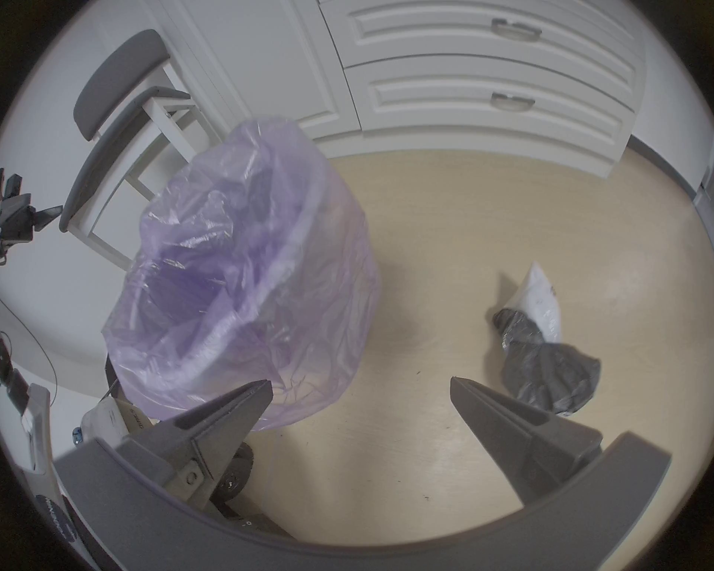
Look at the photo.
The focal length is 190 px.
> Could you tell me how far apart pixel [469, 258] and pixel [455, 316] really are?
0.108 metres
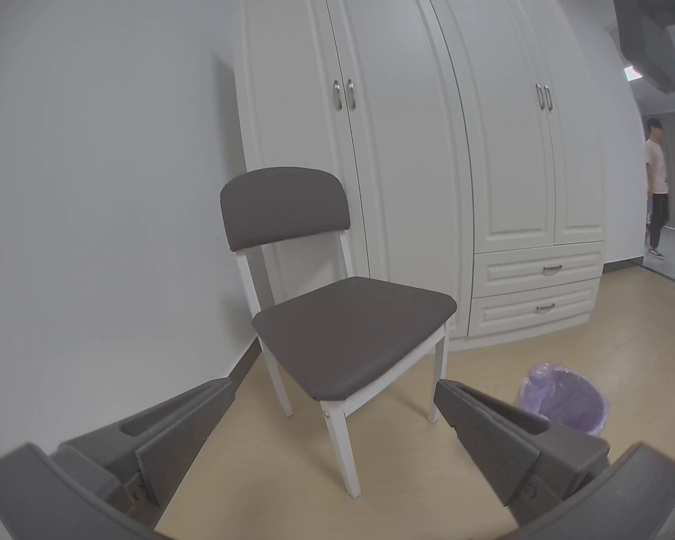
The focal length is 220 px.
> Could you tell me how far apart pixel [465, 141] and pixel [149, 263] really are?
1.082 metres
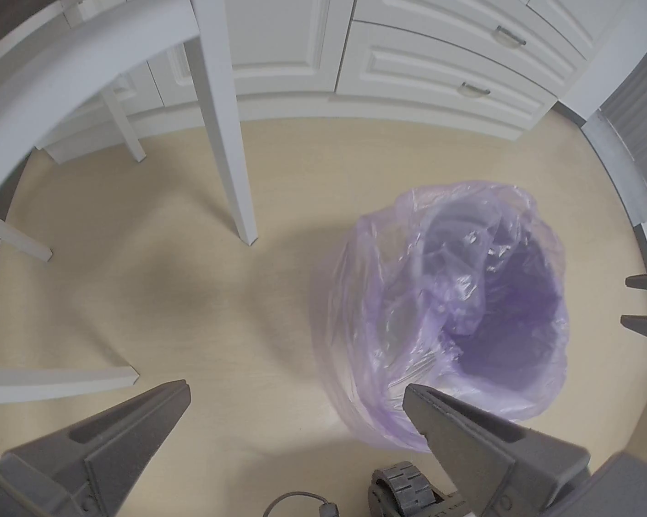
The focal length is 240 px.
> Could you tell me how far apart pixel [179, 290] and pixel [286, 124] really are?
0.476 metres
